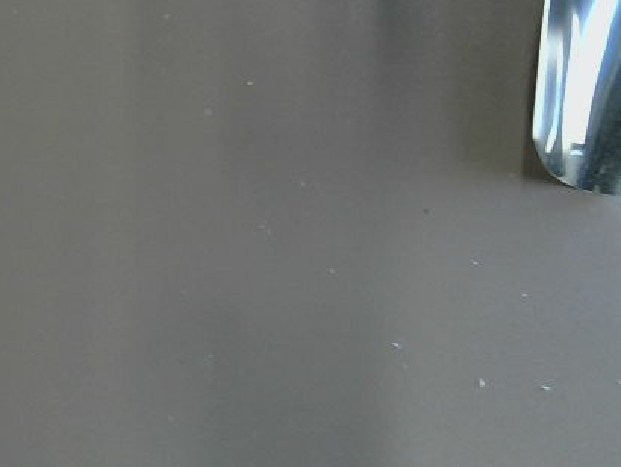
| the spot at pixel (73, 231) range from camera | 14 in |
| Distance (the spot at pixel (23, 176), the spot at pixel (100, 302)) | 3 in |
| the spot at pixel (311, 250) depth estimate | 13 in |
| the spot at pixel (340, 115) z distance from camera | 13 in |
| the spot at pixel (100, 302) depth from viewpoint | 14 in |
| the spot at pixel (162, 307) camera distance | 14 in |
